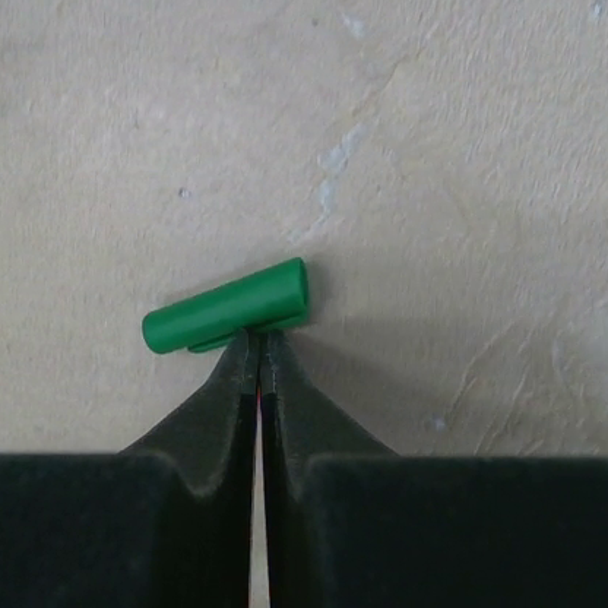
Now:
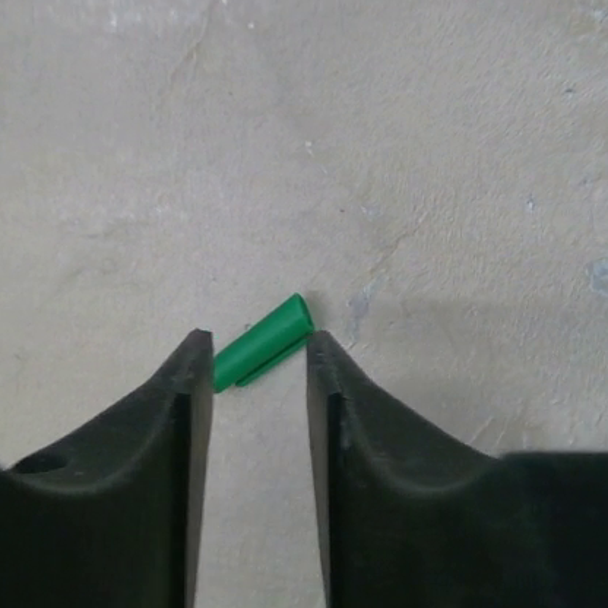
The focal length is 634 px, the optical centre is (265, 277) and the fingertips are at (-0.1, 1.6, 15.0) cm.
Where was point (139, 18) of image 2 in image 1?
out of view
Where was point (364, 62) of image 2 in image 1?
out of view
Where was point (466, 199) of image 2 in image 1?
[500, 2]
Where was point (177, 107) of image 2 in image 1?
out of view
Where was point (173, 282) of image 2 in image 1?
[81, 130]
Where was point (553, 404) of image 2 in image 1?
[599, 306]
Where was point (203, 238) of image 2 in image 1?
[120, 66]
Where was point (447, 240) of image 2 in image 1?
[467, 66]
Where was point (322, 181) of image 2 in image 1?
out of view
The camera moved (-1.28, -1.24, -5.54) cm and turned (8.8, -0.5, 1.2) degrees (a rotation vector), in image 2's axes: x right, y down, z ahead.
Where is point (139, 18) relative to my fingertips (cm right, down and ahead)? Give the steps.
Match in image 1: out of view, so can't triangulate
Depth: about 20.4 cm
Right of the camera = (x - centre x) * depth / focal length = (139 - 265) * 20.4 / 634 = -4.1 cm
Down from the camera = (y - centre y) * depth / focal length = (18 - 277) * 20.4 / 634 = -8.3 cm
From the fingertips = (right, down, depth) - fingertips = (-4.1, -8.3, 20.4) - (-0.1, 1.6, 15.0) = (-4.0, -9.9, 5.4) cm
Is that point where the fingertips would close? no
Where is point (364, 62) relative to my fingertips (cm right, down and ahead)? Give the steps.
Match in image 1: out of view, so can't triangulate
Depth: about 18.7 cm
Right of the camera = (x - centre x) * depth / focal length = (364 - 265) * 18.7 / 634 = 2.9 cm
Down from the camera = (y - centre y) * depth / focal length = (62 - 277) * 18.7 / 634 = -6.3 cm
From the fingertips = (right, down, depth) - fingertips = (2.9, -6.3, 18.7) - (-0.1, 1.6, 15.0) = (3.0, -7.9, 3.7) cm
Is that point where the fingertips would close? no
